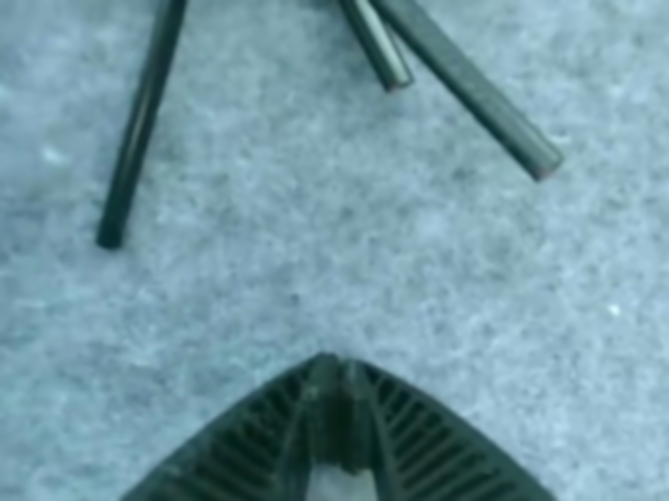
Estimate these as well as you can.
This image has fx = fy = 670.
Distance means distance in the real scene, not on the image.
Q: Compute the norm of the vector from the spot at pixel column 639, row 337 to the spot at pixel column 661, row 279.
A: Approximately 1.2 centimetres
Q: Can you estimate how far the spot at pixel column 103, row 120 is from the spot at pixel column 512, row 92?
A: Approximately 7.2 centimetres
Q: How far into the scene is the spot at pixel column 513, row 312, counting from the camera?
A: Approximately 12.3 centimetres
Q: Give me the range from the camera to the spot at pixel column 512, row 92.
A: Approximately 12.1 centimetres
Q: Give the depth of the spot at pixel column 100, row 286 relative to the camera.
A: Approximately 12.2 centimetres
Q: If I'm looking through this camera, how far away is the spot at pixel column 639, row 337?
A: Approximately 12.4 centimetres
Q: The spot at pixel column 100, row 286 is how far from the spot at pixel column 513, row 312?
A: Approximately 7.4 centimetres
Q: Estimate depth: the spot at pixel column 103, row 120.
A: Approximately 12.0 centimetres
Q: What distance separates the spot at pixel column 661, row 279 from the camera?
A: Approximately 12.4 centimetres
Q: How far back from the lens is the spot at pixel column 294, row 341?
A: Approximately 12.3 centimetres
